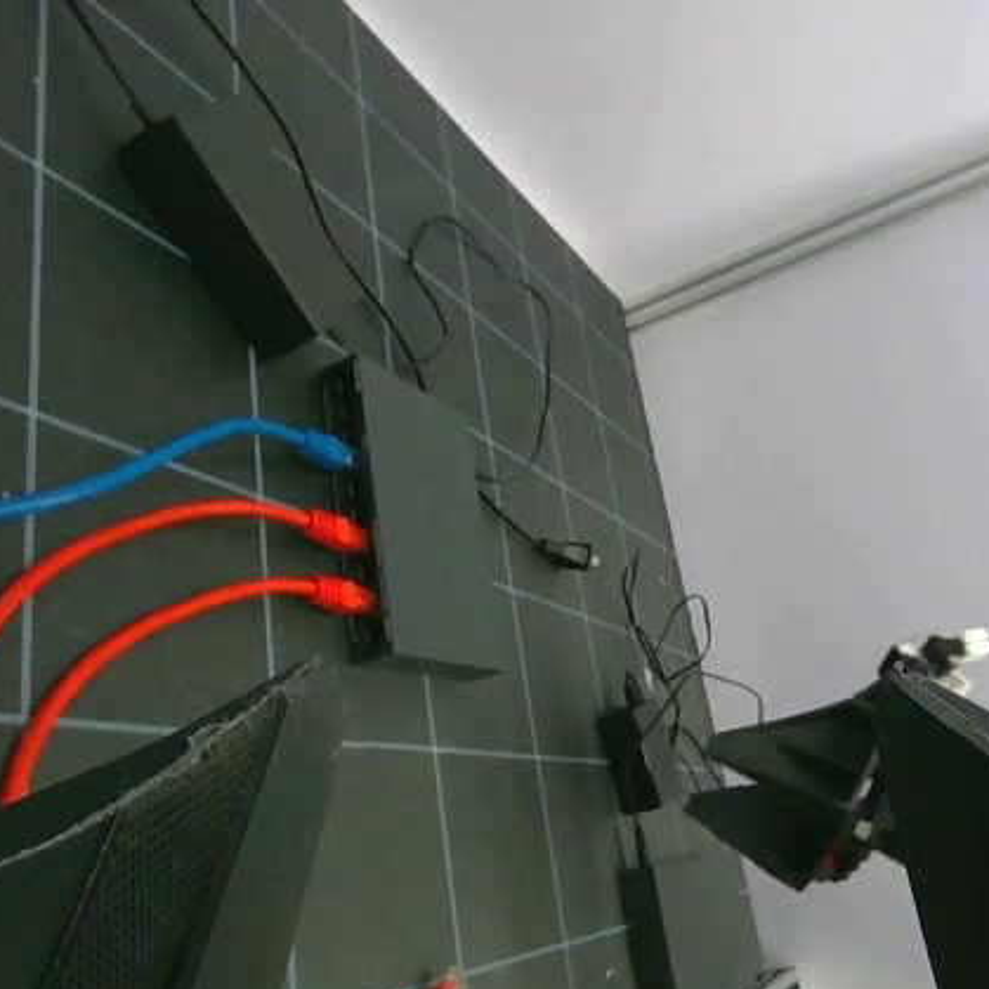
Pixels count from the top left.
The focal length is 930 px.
The depth at the red plug at pixel (329, 529) is 41.7 cm.
From the fingertips, the distance to the black box at pixel (225, 199) comes to 34.2 cm.
To line up with the red plug at pixel (329, 529), the gripper must shift left.
